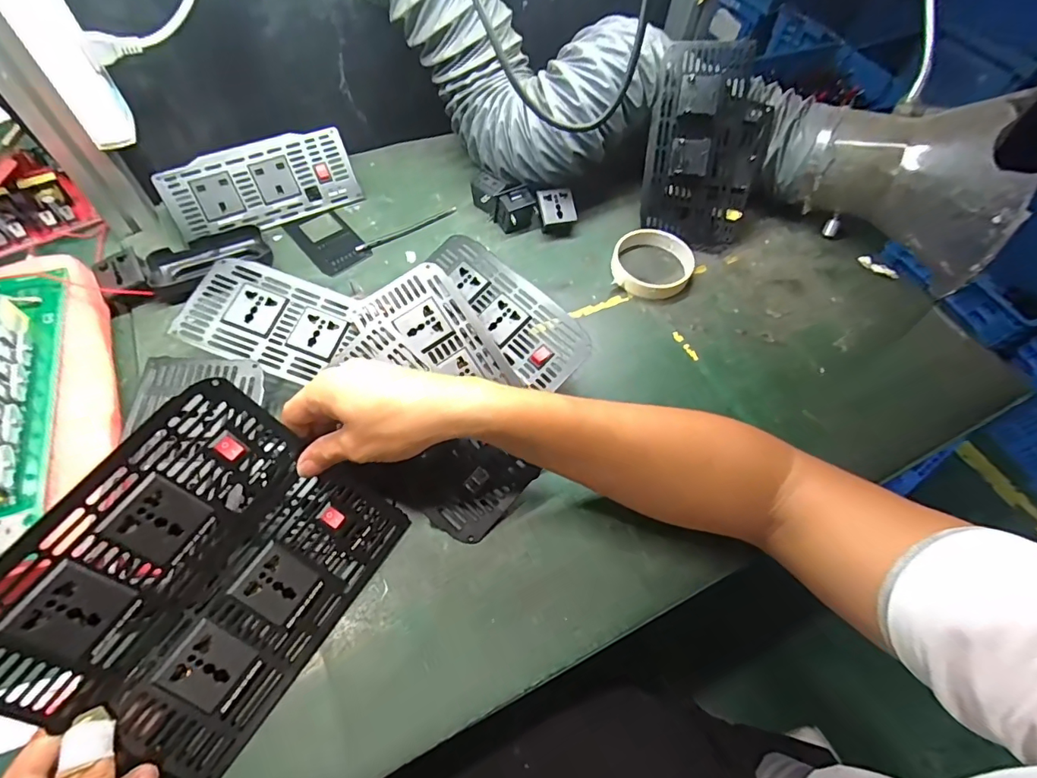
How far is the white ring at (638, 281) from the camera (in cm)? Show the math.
Edge pixels: (610, 264), (695, 264)
Real size ~ 9.1 cm
Size in the image = 695 - 610 = 85 px
Focal length ~ 490 px
Depth = focal length * real size / size in the image = 490 * 9.1 / 85 = 52.5 cm
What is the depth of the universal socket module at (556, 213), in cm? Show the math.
Edge pixels: (557, 188), (557, 237)
Real size ~ 5.5 cm
Size in the image = 237 - 188 = 49 px
Depth = focal length * real size / size in the image = 490 * 5.5 / 49 = 55.0 cm
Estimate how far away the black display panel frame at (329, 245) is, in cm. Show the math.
Edge pixels: (283, 226), (371, 254)
Real size ~ 10.0 cm
Size in the image = sqrt((371 - 283)**2 + (254 - 226)**2) = 92 px
Depth = focal length * real size / size in the image = 490 * 10.0 / 92 = 53.3 cm
